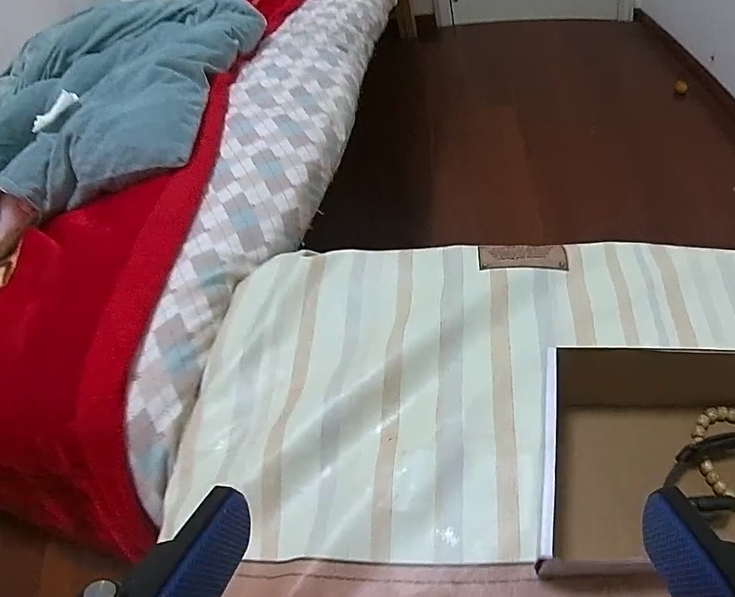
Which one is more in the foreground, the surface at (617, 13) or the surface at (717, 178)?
surface at (717, 178)
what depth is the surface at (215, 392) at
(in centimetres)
38.0
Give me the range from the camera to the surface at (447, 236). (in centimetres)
107.3
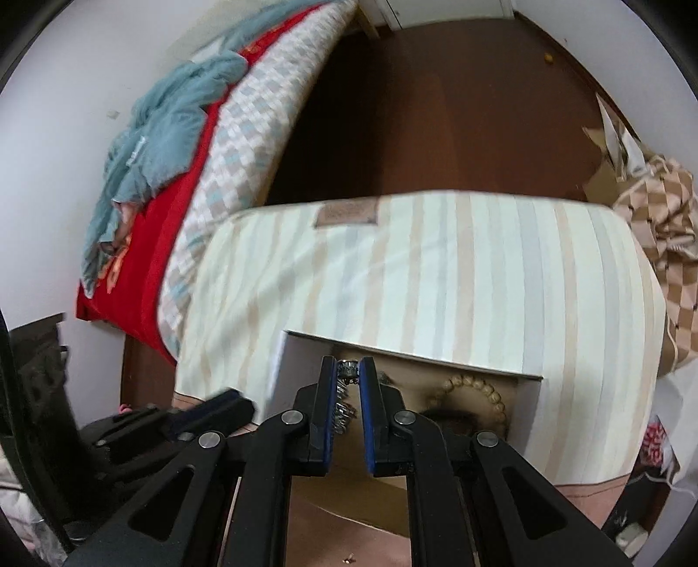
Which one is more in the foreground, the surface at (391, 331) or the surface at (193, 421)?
surface at (193, 421)
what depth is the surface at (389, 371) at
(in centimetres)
22.0
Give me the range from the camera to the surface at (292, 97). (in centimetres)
50.0
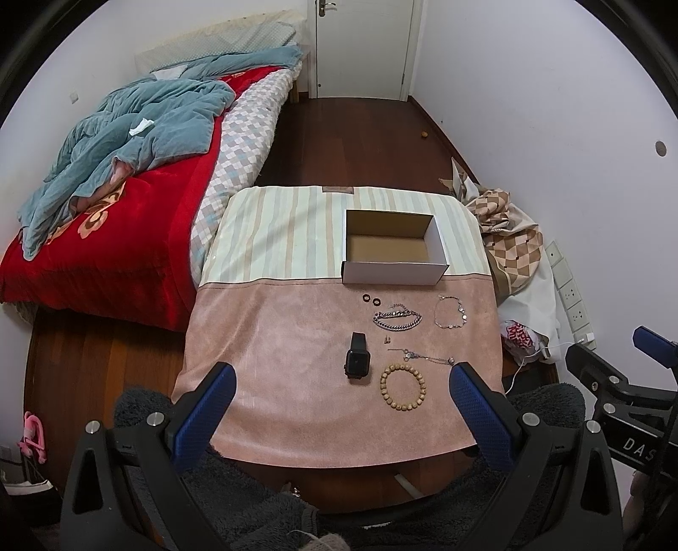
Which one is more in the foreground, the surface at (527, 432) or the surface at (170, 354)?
surface at (527, 432)
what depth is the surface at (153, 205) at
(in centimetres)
48.4
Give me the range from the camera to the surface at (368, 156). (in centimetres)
142.1
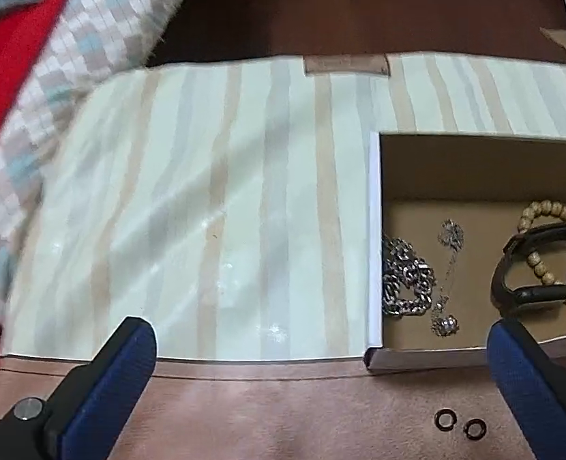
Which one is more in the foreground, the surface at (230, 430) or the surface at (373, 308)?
surface at (373, 308)
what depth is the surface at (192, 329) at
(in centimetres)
25.5
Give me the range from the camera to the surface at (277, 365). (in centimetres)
24.1
